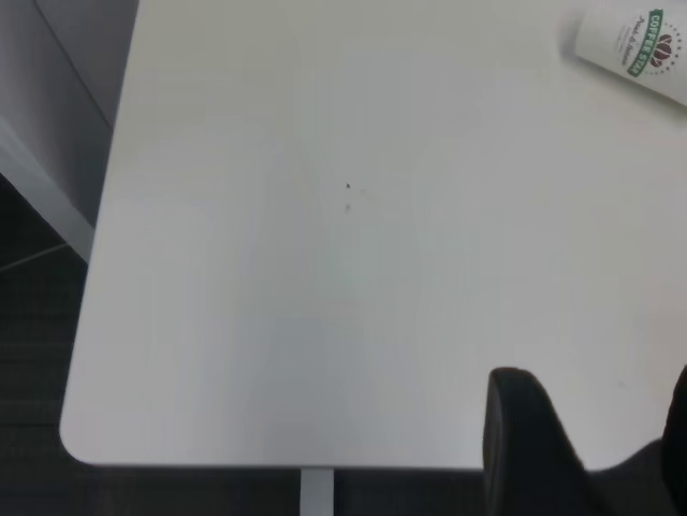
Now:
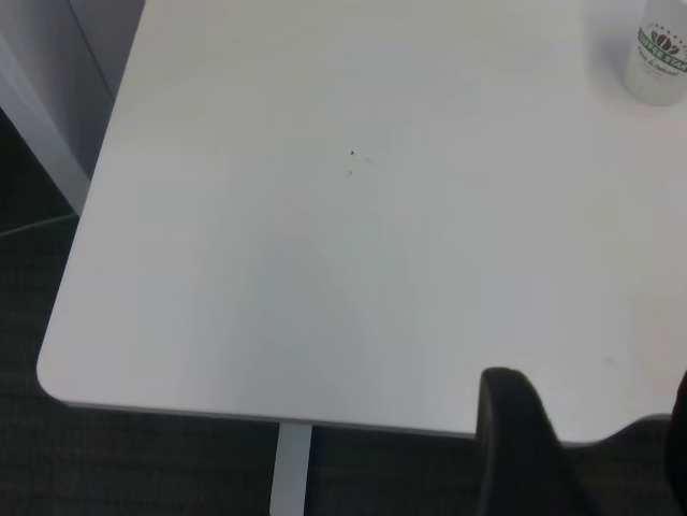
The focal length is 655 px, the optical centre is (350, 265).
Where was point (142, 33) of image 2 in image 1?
[132, 79]
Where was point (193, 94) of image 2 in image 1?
[188, 137]
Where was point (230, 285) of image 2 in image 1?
[240, 331]
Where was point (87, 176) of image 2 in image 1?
[90, 226]
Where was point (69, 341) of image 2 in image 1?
[86, 401]
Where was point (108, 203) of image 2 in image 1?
[114, 257]
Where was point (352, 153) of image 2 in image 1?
[348, 185]
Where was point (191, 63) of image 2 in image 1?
[184, 106]
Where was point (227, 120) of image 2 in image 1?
[223, 162]
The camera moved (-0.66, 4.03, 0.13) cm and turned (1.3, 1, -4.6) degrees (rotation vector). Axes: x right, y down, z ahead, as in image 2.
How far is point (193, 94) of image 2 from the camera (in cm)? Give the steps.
Match in image 1: (188, 137)
Lens distortion: small
Corrected for the turn = (188, 137) rotated by (-1.3, -1, 4.6) degrees = (187, 139)
Disparity in y = 139 - 94 = 45 px
Pixels from centre = 139 - 265 = -126 px
Depth = (focal length × move down - pixels from centre × move ahead) / disparity = (655 × 4.03 - (-126) × 0.13) / 45 = (2639.65 - (-16.38)) / 45 = 2656.03 / 45 = 59.0 cm
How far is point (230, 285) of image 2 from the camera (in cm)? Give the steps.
Match in image 1: (240, 331)
Lens distortion: small
Corrected for the turn = (240, 331) rotated by (-1.3, -1, 4.6) degrees = (222, 337)
Disparity in y = 337 - 285 = 52 px
Pixels from centre = 337 - 265 = 72 px
Depth = (focal length × move down - pixels from centre × move ahead) / disparity = (655 × 4.03 - 72 × 0.13) / 52 = (2639.65 - 9.36) / 52 = 2630.29 / 52 = 50.6 cm
